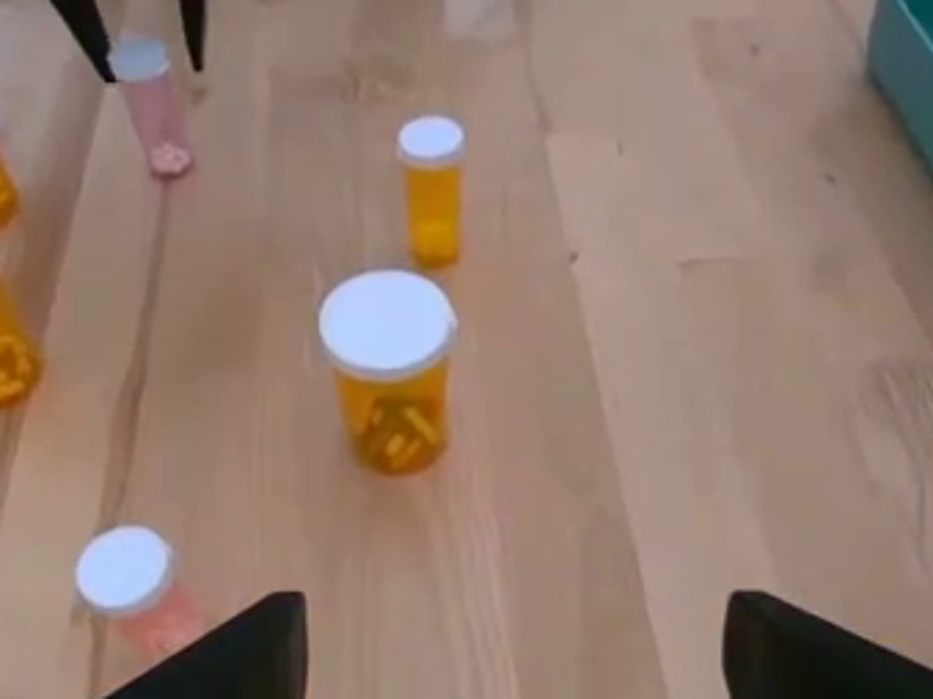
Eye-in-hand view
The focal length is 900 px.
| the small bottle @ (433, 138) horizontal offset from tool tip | left by 1 centimetre |
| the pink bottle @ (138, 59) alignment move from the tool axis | left by 14 centimetres; up by 9 centimetres |
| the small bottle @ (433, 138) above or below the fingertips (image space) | above |
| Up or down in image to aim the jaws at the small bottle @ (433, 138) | up |
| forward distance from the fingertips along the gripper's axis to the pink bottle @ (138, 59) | 35 centimetres |
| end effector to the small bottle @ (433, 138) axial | 29 centimetres |
